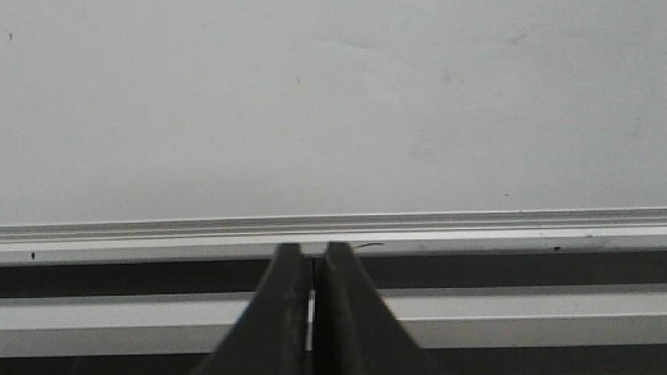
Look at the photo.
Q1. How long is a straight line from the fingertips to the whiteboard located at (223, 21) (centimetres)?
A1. ~12.2cm

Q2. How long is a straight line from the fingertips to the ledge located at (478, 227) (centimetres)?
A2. ~15.3cm

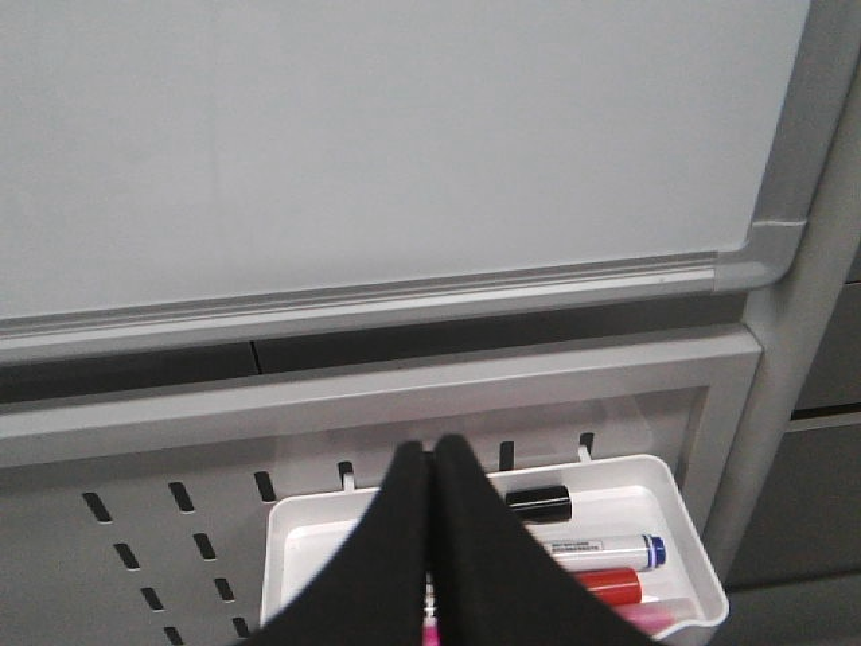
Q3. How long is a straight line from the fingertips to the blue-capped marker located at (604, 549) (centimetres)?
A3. ~22.1cm

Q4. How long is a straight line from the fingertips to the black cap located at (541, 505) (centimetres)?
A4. ~23.1cm

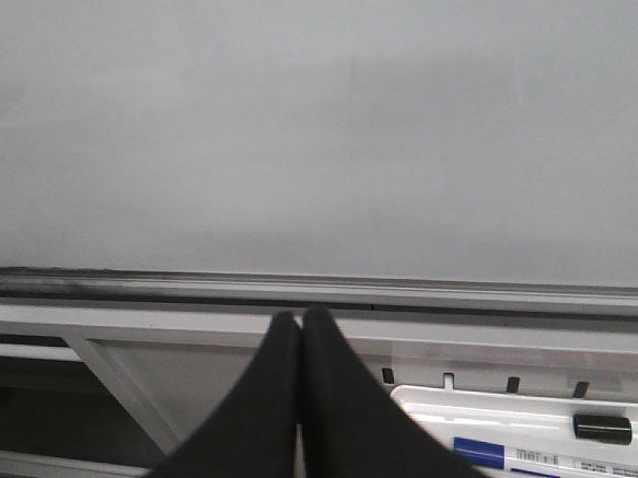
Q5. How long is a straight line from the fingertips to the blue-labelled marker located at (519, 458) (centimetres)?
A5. ~28.1cm

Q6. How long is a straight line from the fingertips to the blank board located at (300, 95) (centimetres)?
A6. ~11.7cm

